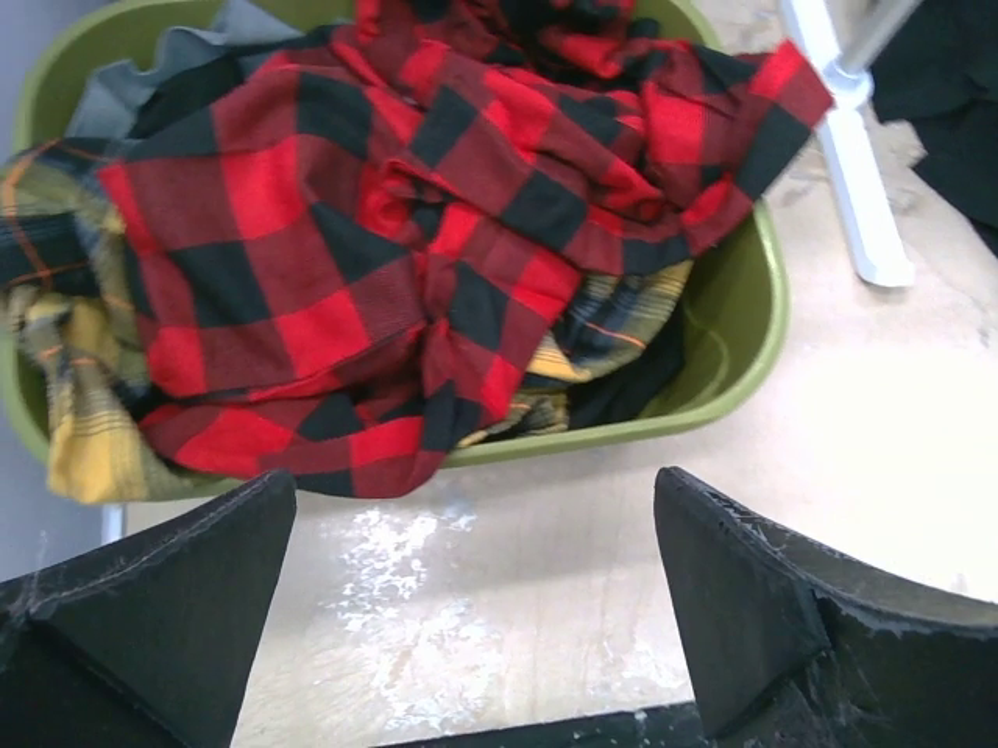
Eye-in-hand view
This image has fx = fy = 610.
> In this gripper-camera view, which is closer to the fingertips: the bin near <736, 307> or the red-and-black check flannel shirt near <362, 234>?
red-and-black check flannel shirt
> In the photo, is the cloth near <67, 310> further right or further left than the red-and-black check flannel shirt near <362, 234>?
left
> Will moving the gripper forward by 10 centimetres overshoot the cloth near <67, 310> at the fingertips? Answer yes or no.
No.
